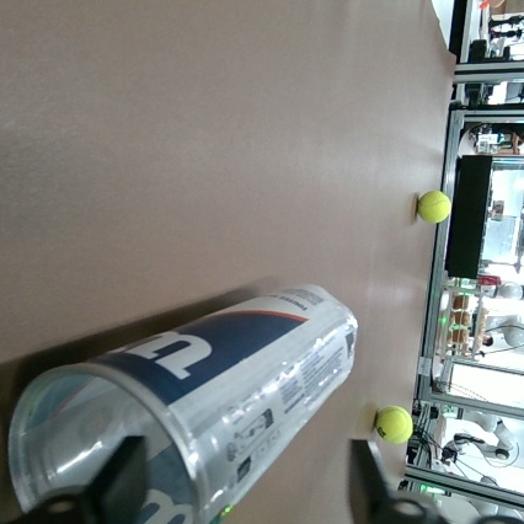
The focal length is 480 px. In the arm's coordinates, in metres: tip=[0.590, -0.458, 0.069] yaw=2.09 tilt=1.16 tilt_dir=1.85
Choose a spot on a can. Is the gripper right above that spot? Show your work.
Can: at (187, 413)
Going straight down, the gripper lands at: (237, 472)
Error right in the picture ≈ -0.013 m
Error up in the picture ≈ 0.029 m
Picture right, in the arm's axes = (cos(yaw), sin(yaw)) = (cos(2.09), sin(2.09)) = (-0.496, 0.868)
Picture up, in the arm's axes = (-sin(yaw), cos(yaw)) = (-0.868, -0.496)
Move = error right × picture right + error up × picture up = -0.013 × (-0.496, 0.868) + 0.029 × (-0.868, -0.496) = (-0.019, -0.026) m
Target = tip + move = (0.590, -0.458) + (-0.019, -0.026) = (0.571, -0.484) m
Length of the move = √((-0.019)² + (-0.026)²) = 0.032 m
Lined up (within 0.02 m)? 0.032 ≥ 0.02, so no
